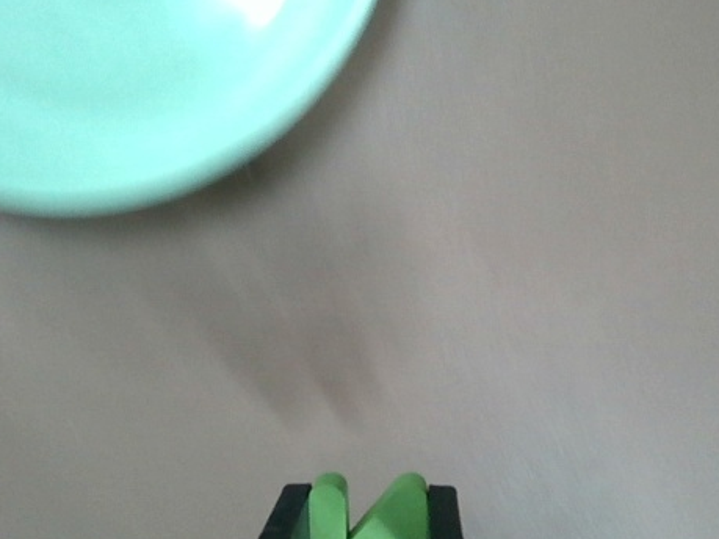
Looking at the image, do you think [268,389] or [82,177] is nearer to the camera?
[82,177]

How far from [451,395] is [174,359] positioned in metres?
0.098

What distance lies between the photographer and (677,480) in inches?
8.37

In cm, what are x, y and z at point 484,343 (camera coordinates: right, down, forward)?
(4.4, 2.6, 21.1)

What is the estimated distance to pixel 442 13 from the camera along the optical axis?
0.203 meters

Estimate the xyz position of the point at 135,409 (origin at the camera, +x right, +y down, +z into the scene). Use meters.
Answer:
(-0.078, 0.050, 0.216)

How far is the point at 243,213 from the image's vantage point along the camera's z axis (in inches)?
8.24

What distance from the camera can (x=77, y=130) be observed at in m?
0.200

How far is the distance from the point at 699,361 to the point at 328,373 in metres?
0.134

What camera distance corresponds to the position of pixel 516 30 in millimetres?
202

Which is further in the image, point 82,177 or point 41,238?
point 41,238

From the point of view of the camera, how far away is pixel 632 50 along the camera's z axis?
202 mm

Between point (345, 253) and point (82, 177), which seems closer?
point (82, 177)

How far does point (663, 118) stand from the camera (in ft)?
0.666

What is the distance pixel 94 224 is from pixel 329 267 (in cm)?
7.9

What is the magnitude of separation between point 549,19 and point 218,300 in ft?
0.476

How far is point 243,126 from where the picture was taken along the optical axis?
0.614 ft

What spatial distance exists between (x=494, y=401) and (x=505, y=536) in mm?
53

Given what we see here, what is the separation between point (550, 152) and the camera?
0.673 feet

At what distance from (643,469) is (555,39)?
0.511 feet

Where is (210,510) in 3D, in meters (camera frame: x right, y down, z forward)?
(-0.054, 0.087, 0.218)
